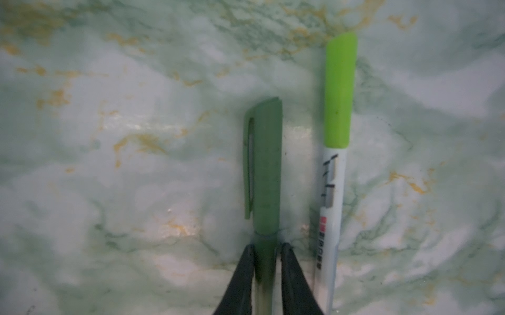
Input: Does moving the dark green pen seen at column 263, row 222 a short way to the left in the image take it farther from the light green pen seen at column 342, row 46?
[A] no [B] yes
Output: B
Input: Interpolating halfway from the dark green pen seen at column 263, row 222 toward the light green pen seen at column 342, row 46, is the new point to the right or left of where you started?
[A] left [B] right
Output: B
